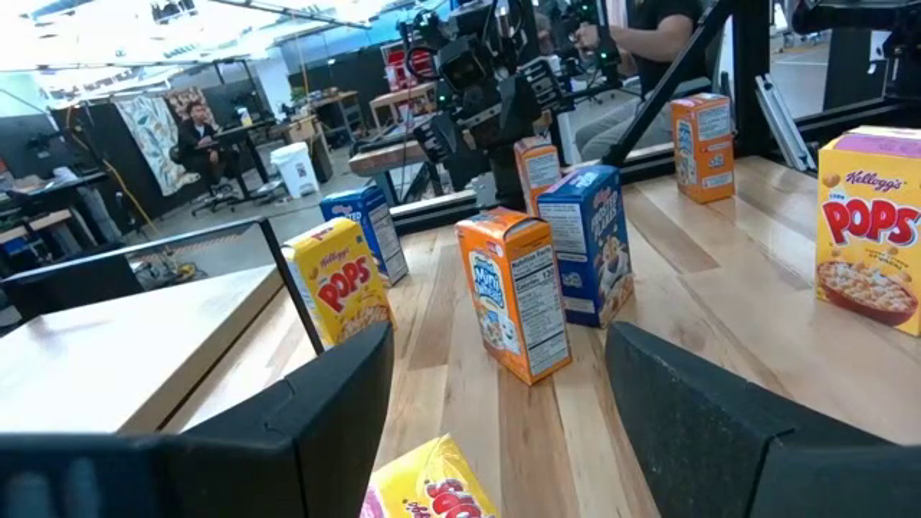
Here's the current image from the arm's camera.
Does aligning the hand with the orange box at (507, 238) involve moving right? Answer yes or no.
yes

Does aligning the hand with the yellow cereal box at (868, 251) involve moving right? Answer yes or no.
yes

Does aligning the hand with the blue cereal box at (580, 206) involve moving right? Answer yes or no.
yes

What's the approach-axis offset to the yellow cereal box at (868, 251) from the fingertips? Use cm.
20.2 centimeters ahead.

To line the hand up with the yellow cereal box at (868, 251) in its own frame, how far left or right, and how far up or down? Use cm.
Go 26.5 centimeters right and 4.4 centimeters down.

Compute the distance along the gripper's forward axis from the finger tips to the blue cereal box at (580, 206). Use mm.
It's 254 millimeters.

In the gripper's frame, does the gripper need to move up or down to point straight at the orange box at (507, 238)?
Shift down.

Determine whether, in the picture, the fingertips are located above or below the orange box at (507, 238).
In the picture, the fingertips are below the orange box at (507, 238).

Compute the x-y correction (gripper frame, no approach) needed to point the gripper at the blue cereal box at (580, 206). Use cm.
You'd move 7.9 centimeters right and 2.6 centimeters down.

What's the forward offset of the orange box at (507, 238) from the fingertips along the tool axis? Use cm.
20.6 centimeters ahead.

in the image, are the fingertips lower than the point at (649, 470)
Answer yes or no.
No.

